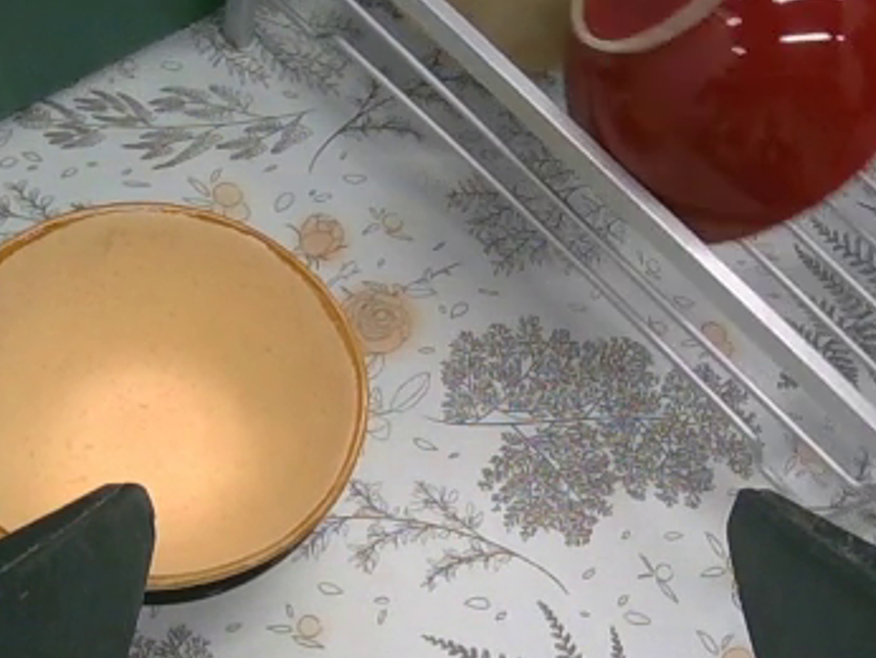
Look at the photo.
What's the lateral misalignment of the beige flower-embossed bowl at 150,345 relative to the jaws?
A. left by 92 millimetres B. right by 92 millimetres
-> A. left by 92 millimetres
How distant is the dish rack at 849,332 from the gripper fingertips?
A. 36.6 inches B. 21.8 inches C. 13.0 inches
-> C. 13.0 inches
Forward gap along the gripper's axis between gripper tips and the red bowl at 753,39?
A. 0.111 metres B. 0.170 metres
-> B. 0.170 metres
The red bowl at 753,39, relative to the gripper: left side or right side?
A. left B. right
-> B. right
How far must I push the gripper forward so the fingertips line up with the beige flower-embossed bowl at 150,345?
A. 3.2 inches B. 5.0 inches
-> B. 5.0 inches
